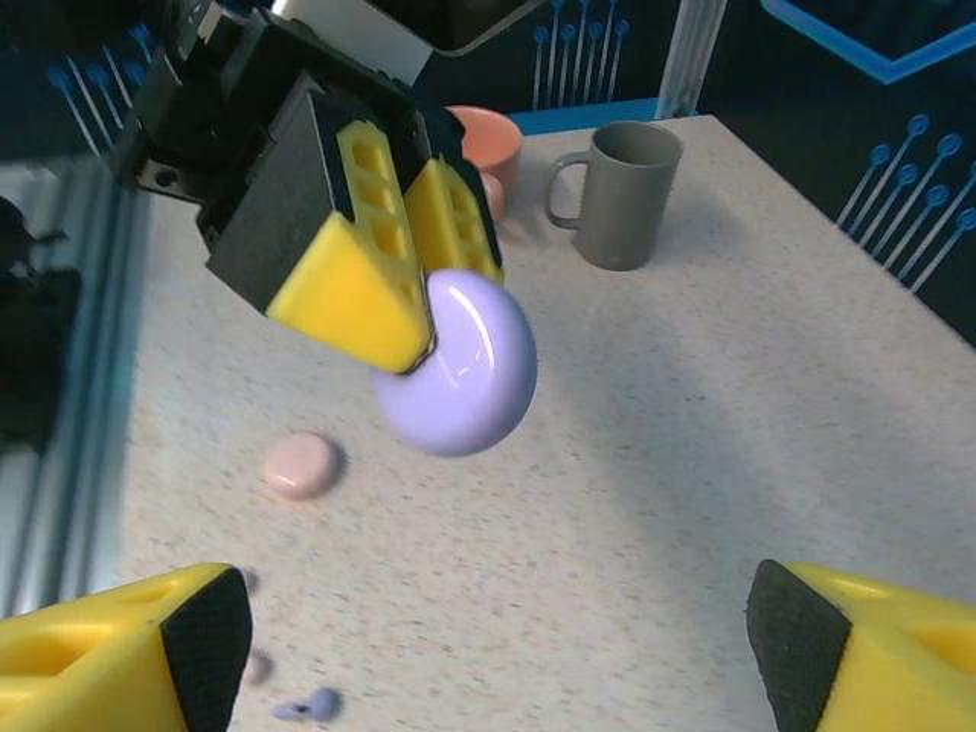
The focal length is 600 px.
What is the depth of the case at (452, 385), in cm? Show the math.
Physical size ≈ 4.7 cm
Endpoints: (416, 448), (507, 293)
Apparent size = √((507 − 416)² + (448 − 293)²) = 180 px
Depth = focal length × physical size ÷ apparent size = 600 × 4.7 ÷ 180 = 15.7 cm
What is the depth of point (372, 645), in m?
0.35
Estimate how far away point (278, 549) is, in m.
0.39
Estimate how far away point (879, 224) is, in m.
0.60
